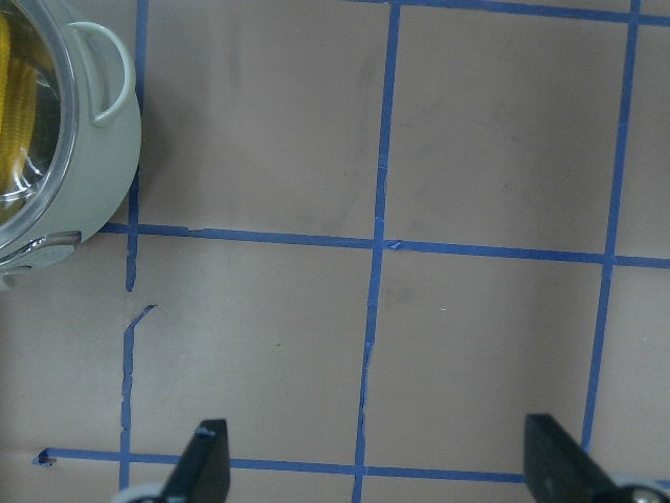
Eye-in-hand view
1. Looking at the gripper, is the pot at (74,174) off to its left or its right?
left
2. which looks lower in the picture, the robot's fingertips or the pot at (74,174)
the robot's fingertips
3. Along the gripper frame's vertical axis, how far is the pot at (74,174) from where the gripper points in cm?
up 9.4cm
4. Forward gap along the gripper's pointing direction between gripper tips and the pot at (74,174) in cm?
20.5cm
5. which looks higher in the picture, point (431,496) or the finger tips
the finger tips
